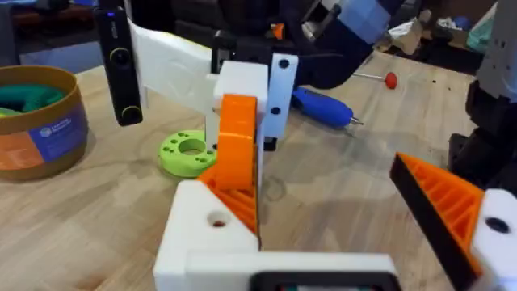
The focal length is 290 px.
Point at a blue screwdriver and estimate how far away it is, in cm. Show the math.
Position in the image: (324, 108)
Endpoints: (321, 122), (332, 97)
Apparent span = √((332 − 321)² + (122 − 97)²) = 27 px
Physical span ≈ 4.7 cm
Distance from the camera = focal length × physical span / apparent span = 290 × 4.7 / 27 = 50.5 cm
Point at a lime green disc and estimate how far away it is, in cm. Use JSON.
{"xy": [187, 158], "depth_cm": 39.8}
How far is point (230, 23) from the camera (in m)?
0.278
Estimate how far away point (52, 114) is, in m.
0.332
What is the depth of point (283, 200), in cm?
38.1
